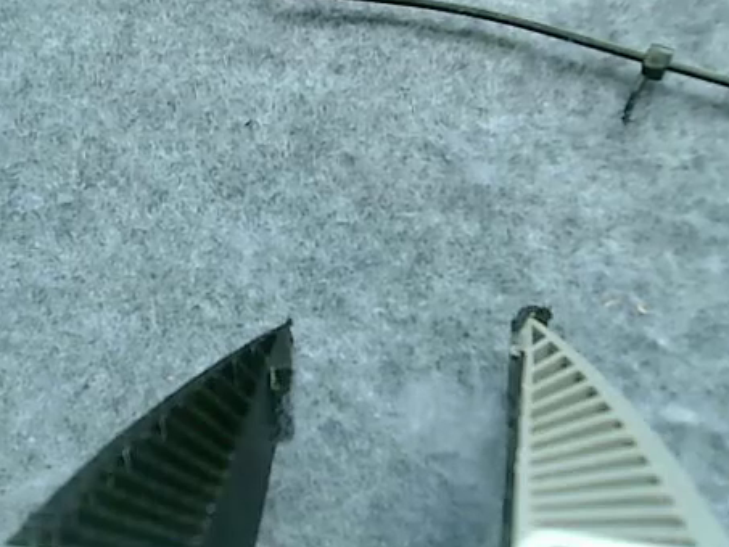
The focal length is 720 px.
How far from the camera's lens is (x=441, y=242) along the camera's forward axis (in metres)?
0.139

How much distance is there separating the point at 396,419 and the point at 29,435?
0.086m

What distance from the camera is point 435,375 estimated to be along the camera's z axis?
0.450 feet

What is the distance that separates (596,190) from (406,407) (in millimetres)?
52

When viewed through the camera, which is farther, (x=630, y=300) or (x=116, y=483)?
(x=630, y=300)

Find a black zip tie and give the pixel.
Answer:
(547, 29)

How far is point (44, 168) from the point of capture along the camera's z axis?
16.8cm

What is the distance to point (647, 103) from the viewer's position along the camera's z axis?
0.427ft

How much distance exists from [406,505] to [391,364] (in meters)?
0.026

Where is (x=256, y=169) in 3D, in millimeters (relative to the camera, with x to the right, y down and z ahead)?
(-23, -22, 152)

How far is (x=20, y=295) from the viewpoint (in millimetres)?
167

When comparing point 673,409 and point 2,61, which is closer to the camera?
point 673,409

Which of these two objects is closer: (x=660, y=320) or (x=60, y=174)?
(x=660, y=320)

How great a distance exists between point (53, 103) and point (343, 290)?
3.42 inches

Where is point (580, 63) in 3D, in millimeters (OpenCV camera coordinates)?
(39, -38, 134)

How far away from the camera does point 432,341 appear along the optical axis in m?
0.138

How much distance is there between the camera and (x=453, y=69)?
14.1 centimetres

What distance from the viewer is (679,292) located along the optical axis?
0.126 m
